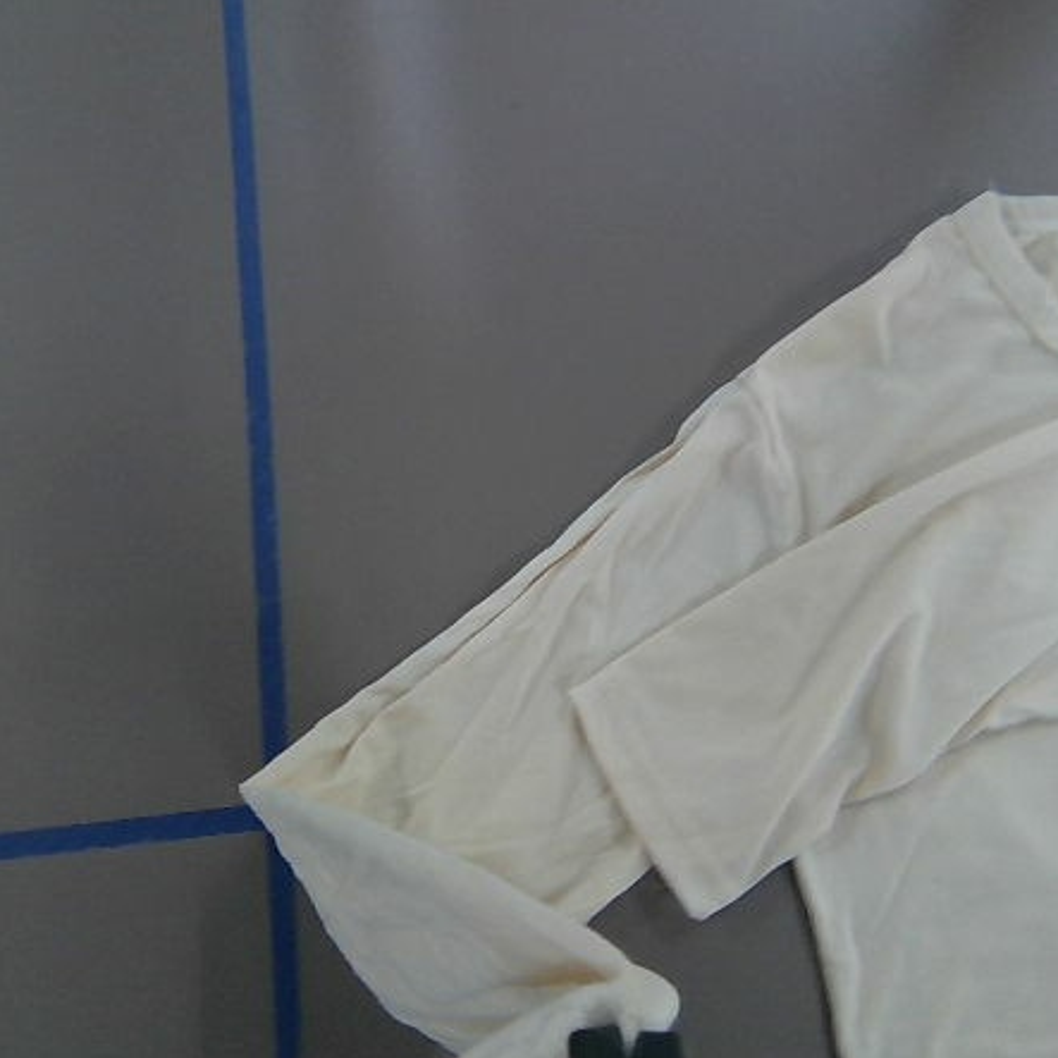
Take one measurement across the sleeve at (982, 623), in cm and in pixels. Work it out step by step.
Real size ≈ 10.0 cm
Edge pixels: (924, 482), (1023, 723)
Apparent size = √((1023 − 924)² + (723 − 482)²) = 261 px
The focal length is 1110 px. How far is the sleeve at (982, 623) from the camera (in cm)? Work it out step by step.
Depth = focal length × real size / apparent size = 1110 × 10.0 / 261 = 42.5 cm
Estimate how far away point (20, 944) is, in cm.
41.9
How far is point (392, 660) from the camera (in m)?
0.437
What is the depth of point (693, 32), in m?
0.489
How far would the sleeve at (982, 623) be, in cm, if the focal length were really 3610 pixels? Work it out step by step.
Depth = focal length × real size / apparent size = 3610 × 10.0 / 261 = 138.3 cm
